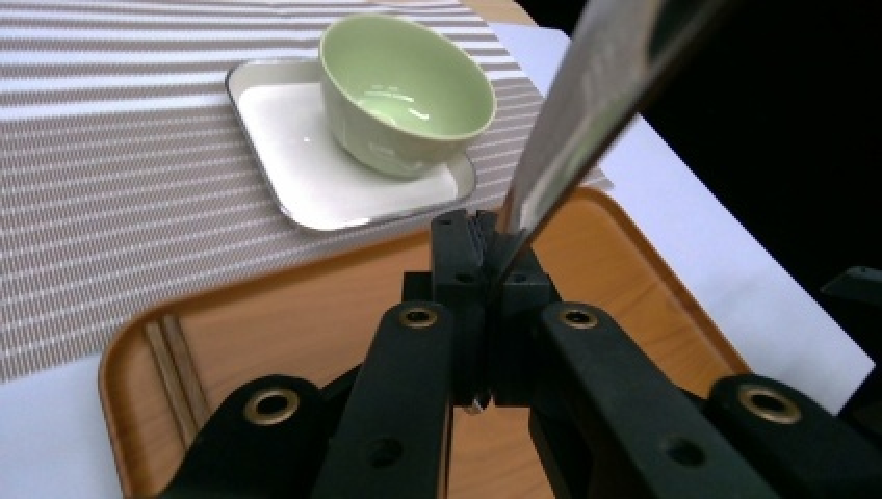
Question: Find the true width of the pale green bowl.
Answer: 11.7 centimetres.

